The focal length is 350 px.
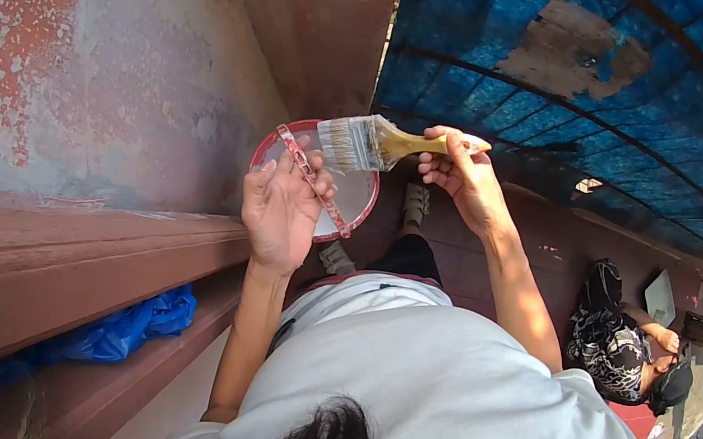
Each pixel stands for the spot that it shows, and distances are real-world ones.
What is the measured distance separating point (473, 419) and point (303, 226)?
0.811ft

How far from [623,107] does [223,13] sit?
27.37 inches

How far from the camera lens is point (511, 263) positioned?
37.1cm

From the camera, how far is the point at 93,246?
137 millimetres

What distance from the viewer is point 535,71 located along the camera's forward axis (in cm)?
49.6

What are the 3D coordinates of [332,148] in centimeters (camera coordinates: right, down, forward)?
(-2.4, -9.0, 43.4)

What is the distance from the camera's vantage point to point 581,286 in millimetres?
1462

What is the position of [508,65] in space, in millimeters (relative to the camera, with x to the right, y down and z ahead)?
(278, -267, 512)

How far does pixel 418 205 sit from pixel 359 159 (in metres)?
0.93

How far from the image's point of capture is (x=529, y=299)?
0.36 meters

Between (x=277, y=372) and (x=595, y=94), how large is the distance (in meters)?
0.65

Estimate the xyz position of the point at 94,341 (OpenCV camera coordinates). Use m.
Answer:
(-0.155, 0.074, 0.156)

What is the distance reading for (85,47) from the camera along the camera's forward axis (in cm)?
19.3

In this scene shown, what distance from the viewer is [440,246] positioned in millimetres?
1376

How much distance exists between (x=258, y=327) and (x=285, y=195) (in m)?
0.14

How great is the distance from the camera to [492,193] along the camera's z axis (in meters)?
0.36

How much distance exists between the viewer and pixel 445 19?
1.458 ft
